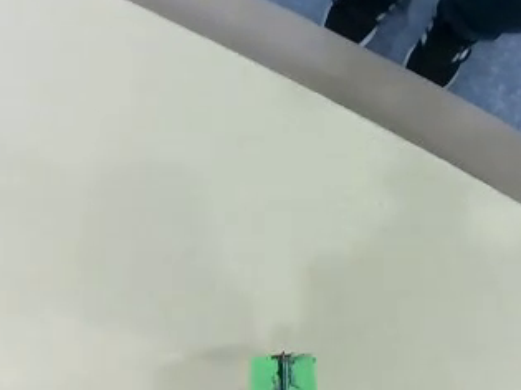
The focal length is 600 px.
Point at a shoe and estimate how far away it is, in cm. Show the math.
Position in the image: (435, 60)
Opposite edges: (420, 40), (459, 68)
Size in pixels = √((459 - 420)² + (68 - 40)²) = 48 px
Actual size ≈ 9.0 cm
Depth = focal length · actual size / size in pixels = 600 · 9.0 / 48 = 112.5 cm
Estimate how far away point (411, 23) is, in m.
1.097
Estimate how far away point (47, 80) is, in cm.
16.2
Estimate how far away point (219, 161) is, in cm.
16.4
